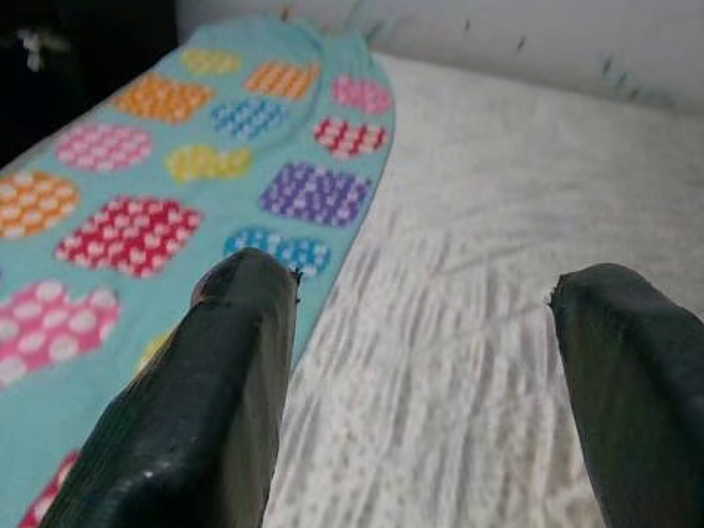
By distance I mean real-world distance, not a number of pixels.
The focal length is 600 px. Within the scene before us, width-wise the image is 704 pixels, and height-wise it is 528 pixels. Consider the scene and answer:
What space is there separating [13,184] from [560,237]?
2.408ft

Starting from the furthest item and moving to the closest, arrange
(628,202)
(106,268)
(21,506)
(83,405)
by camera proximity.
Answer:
(628,202), (106,268), (83,405), (21,506)

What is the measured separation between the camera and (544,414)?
58.2cm

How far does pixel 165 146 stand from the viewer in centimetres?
90.6

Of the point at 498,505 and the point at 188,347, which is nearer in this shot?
the point at 188,347

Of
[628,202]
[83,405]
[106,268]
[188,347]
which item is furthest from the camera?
[628,202]

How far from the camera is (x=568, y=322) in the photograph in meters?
0.099

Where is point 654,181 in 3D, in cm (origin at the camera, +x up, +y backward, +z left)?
(13.9, -98.6, -51.0)

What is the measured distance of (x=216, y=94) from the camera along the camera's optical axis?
1.046 meters

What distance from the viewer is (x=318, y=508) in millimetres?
488

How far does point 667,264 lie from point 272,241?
1.752ft

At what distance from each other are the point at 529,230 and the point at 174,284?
0.479m

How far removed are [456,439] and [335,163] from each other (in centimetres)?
49.9

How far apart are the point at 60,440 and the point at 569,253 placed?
2.061 ft

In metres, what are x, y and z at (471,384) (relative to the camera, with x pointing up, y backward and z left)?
(-0.121, -0.602, -0.120)

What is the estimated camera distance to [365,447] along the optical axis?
536mm

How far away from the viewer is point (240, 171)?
0.873 metres

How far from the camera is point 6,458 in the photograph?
0.504 metres

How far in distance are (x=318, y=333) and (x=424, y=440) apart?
0.162 metres

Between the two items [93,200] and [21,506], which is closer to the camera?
[21,506]

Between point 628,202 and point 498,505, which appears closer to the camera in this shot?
point 498,505

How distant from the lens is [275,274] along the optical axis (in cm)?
9.0

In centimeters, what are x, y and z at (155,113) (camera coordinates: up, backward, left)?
(24.2, -97.6, 31.7)
